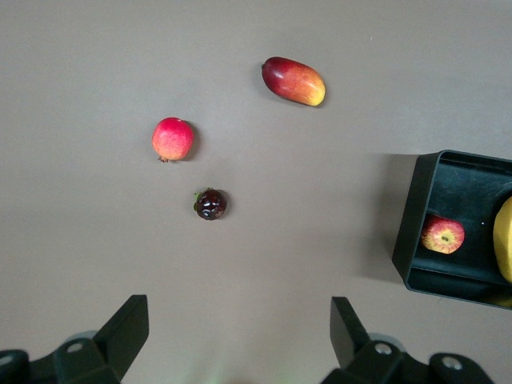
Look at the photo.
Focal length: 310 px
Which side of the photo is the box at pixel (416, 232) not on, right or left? Left.
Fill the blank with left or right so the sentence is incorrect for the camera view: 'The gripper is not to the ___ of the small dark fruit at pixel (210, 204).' Right.
